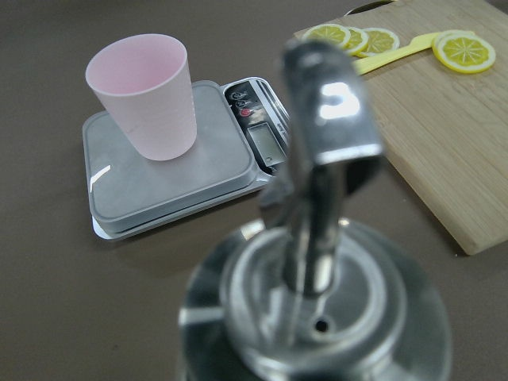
object width the cup (centimetres): 6
length estimate for the cup (centimetres): 10
estimated depth of the cup (centimetres): 32
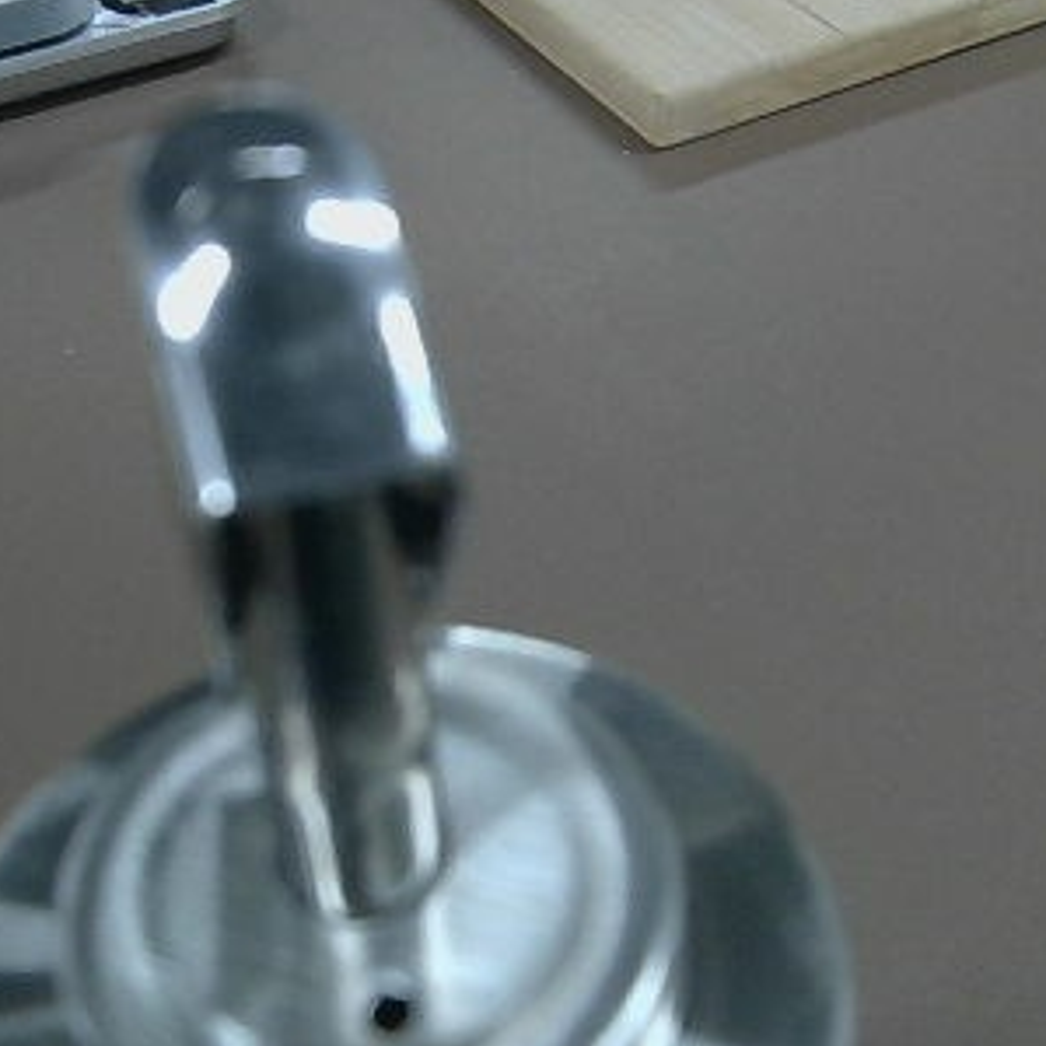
object width the spout (centimetres): 2
length estimate for the spout (centimetres): 6
estimated depth of the spout (centimetres): 11
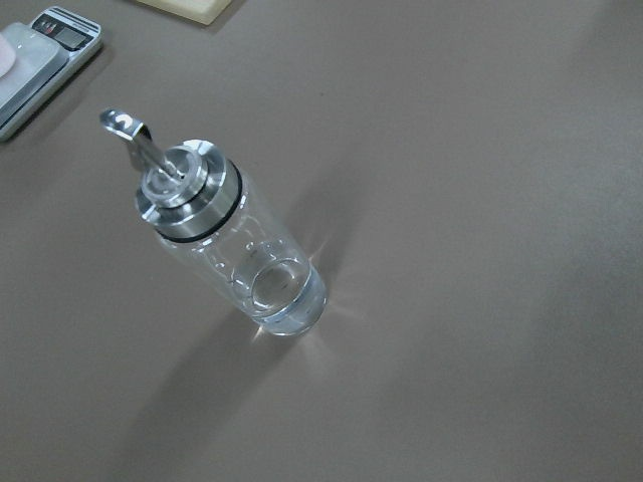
object width the bottle (centimetres): 6
estimated depth of the spout (centimetres): 21
